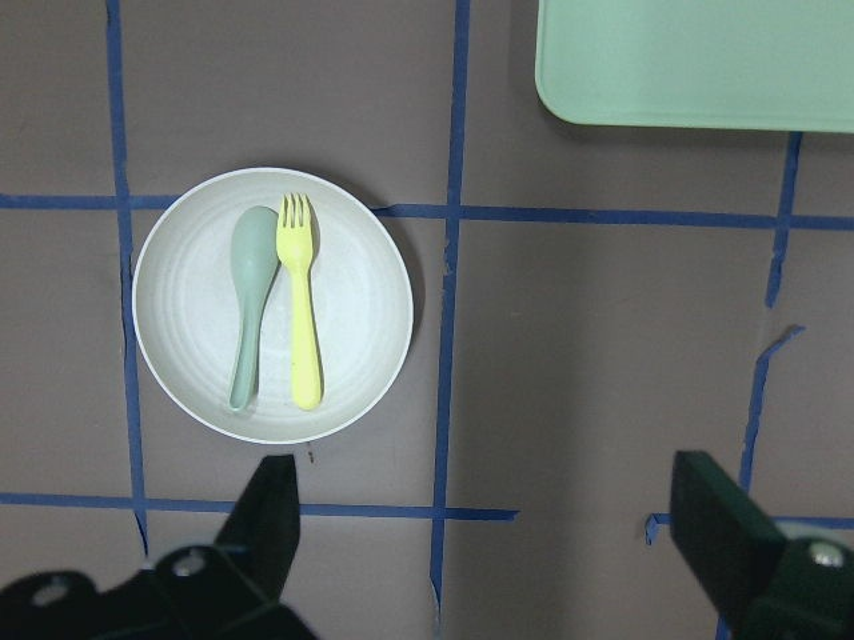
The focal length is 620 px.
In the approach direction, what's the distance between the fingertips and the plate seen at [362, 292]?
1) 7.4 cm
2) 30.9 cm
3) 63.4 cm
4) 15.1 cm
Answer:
2
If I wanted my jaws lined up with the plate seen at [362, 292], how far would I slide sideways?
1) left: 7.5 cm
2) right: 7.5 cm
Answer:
1
